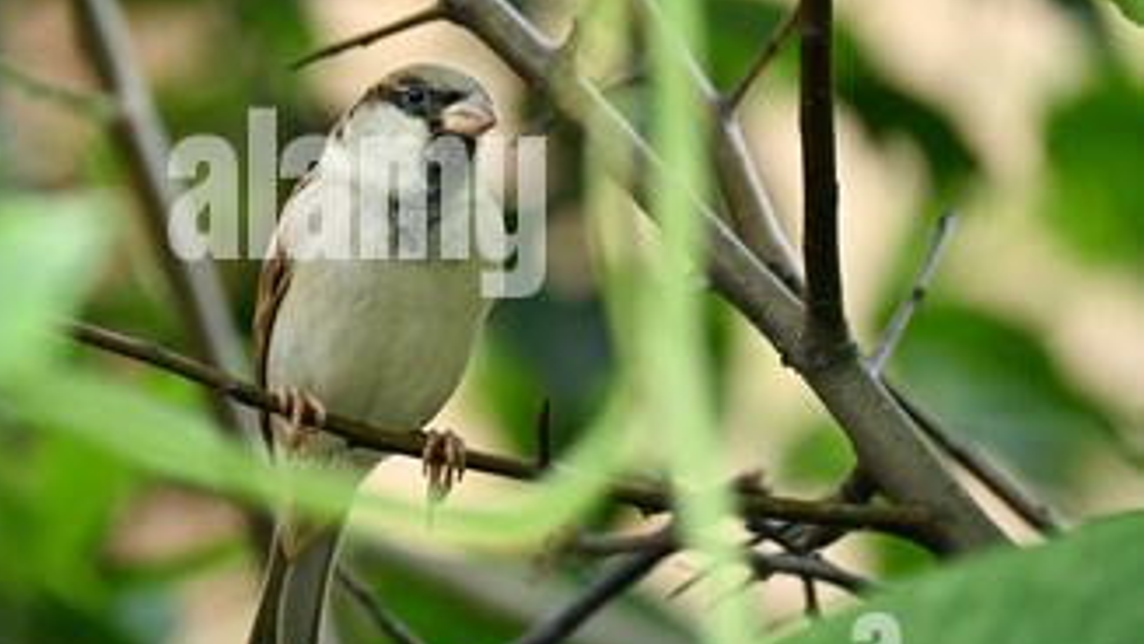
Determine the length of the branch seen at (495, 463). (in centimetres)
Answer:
17.3
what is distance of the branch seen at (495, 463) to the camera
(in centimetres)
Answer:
89.1
